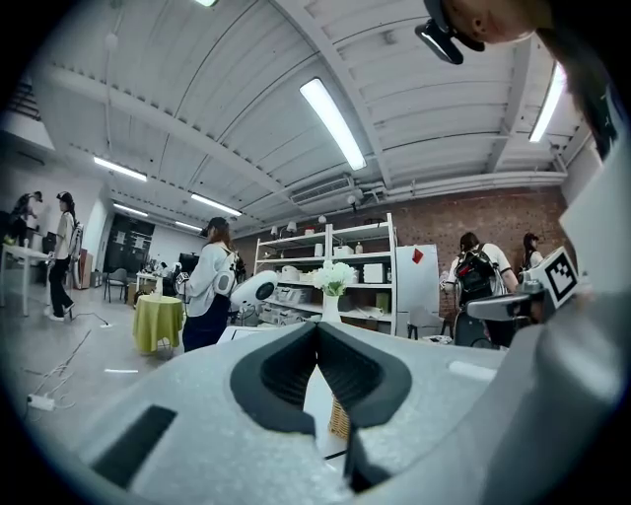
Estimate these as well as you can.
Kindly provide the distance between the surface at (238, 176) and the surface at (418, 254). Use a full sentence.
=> The surface at (418, 254) lies at a distance from the surface at (238, 176) of about 3.41 m.
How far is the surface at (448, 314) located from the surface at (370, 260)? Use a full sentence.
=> Measured in 3D, the distance from the surface at (448, 314) to the surface at (370, 260) is 1.54 m.
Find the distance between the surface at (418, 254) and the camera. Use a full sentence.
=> The surface at (418, 254) has a depth from the camera of 1.70 m.
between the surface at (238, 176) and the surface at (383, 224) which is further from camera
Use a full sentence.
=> Looking at the surface at (238, 176) and the surface at (383, 224), the one further back is the surface at (238, 176).
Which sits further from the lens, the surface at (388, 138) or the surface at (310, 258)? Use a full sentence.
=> Between the surface at (310, 258) and the surface at (388, 138), the one lying at greater depth is the surface at (310, 258).
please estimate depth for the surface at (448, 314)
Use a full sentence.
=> Relative to the camera, the surface at (448, 314) sits at a depth of 1.74 m.
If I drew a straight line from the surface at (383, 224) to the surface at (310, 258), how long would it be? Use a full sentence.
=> The distance of the surface at (383, 224) from the surface at (310, 258) is about 1.34 m.
